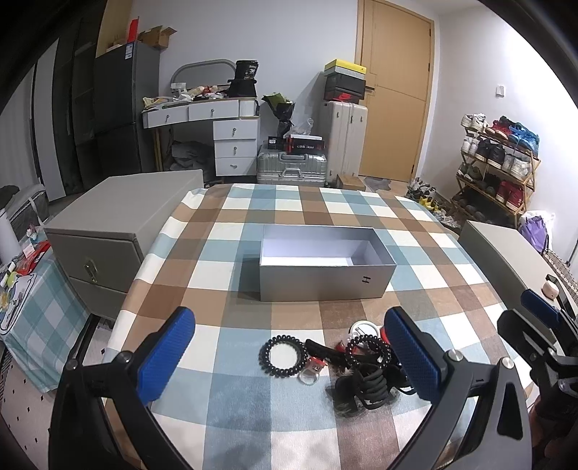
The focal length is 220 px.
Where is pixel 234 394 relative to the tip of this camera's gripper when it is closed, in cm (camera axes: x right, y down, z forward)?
(-5.6, 11.7, 5.7)

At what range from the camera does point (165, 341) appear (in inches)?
3.00

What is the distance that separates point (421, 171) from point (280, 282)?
2616 millimetres

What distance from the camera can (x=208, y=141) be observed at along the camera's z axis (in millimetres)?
1858

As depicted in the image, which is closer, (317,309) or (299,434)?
(299,434)

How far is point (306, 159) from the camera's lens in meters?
1.411

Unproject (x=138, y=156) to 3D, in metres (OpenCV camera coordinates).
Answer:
(-1.276, -0.763, 1.444)

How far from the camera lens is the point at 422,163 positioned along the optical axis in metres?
2.106

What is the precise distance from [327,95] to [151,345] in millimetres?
2068

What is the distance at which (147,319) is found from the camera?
24.4 cm

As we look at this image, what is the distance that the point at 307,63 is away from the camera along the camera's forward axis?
151.3cm

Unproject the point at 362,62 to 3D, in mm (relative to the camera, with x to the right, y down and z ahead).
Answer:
(696, -1766, 1491)

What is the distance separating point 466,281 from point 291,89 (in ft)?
6.716

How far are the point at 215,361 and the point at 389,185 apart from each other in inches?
91.43

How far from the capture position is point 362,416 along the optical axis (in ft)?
0.559

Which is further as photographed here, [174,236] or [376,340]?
[174,236]

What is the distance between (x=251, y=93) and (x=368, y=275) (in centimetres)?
169.0

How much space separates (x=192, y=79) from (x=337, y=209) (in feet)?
6.437

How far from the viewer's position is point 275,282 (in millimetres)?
275

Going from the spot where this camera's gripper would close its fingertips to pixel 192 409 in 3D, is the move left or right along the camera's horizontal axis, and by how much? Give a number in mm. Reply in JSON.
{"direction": "left", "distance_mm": 98}

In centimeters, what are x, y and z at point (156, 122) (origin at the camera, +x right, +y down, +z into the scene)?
(-105.2, -99.0, 132.9)

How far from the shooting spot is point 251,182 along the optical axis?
5.797 feet

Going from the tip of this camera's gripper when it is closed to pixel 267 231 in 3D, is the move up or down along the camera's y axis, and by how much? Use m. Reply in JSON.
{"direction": "up", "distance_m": 0.059}

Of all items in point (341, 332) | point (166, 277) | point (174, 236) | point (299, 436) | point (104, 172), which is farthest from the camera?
point (104, 172)

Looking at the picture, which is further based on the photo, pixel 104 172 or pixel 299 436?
pixel 104 172

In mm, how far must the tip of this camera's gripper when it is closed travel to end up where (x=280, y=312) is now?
160

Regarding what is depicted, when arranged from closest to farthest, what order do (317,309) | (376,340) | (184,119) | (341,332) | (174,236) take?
1. (376,340)
2. (341,332)
3. (317,309)
4. (174,236)
5. (184,119)
